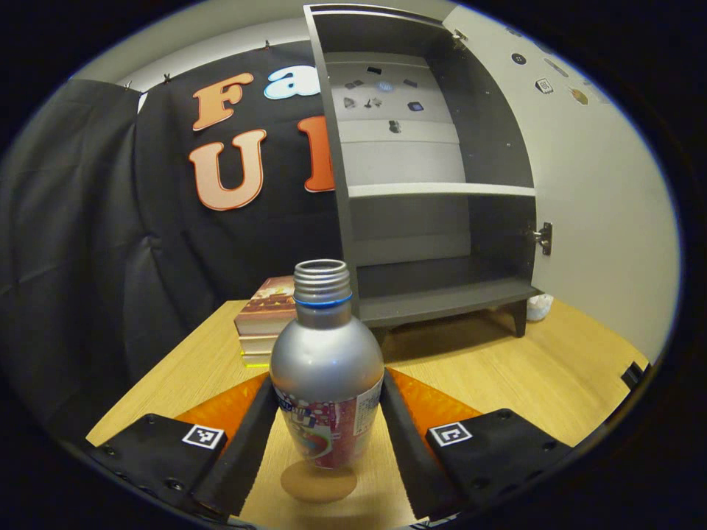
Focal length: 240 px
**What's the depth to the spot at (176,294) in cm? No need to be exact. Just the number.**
75

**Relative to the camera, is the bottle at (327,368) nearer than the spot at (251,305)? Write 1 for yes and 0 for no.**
1

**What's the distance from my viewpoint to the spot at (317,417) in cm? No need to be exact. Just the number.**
9

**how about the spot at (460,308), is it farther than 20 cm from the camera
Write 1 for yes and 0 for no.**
1

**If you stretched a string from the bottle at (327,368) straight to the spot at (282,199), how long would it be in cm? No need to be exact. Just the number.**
73

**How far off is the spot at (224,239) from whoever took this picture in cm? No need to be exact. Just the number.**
77

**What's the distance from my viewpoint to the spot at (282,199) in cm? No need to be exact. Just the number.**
72

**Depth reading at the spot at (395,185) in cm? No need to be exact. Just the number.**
28

